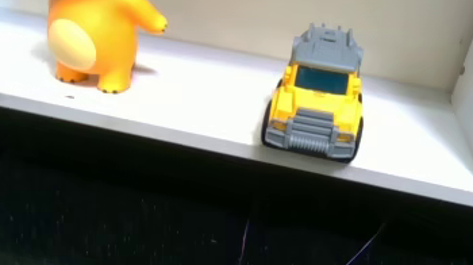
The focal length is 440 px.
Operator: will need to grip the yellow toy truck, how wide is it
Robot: 51 millimetres.
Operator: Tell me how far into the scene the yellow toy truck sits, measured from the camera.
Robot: 262 millimetres.
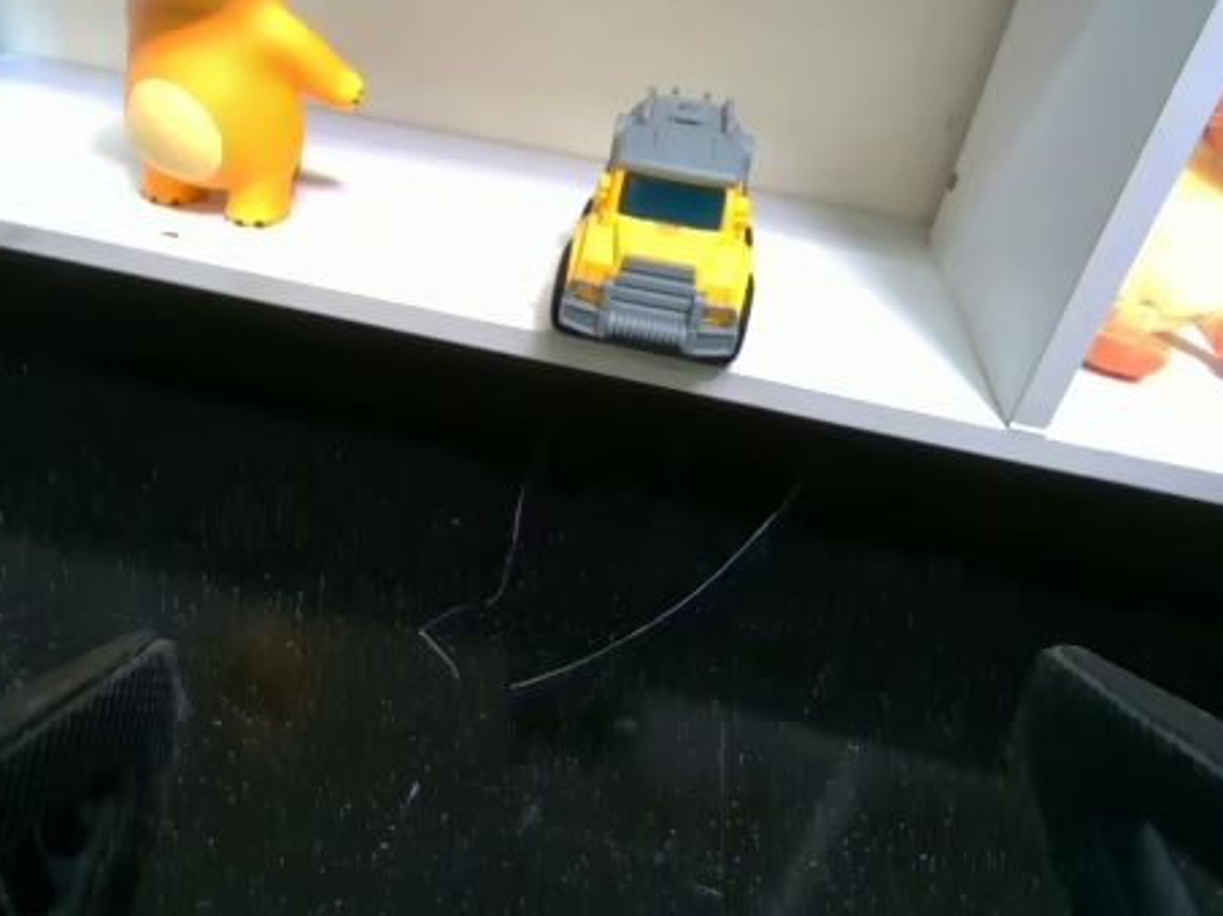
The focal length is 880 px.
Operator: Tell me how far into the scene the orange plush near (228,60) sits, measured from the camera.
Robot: 306 millimetres.
